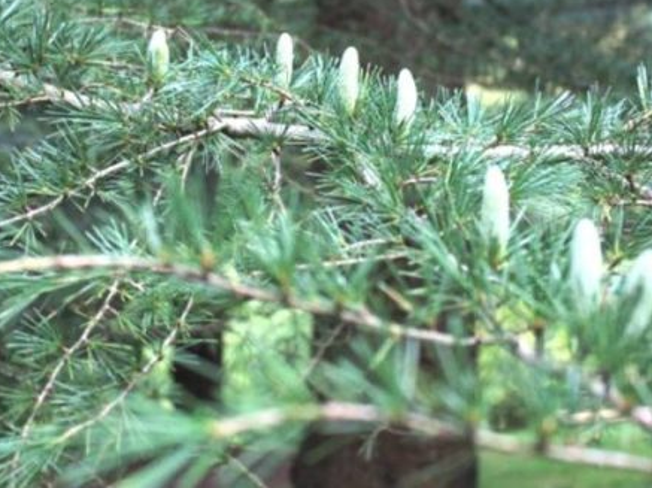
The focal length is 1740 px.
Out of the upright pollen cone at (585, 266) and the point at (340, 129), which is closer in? The upright pollen cone at (585, 266).
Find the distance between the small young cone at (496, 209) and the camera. Approximately 33.3 inches.
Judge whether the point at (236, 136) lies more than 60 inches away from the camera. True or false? False.
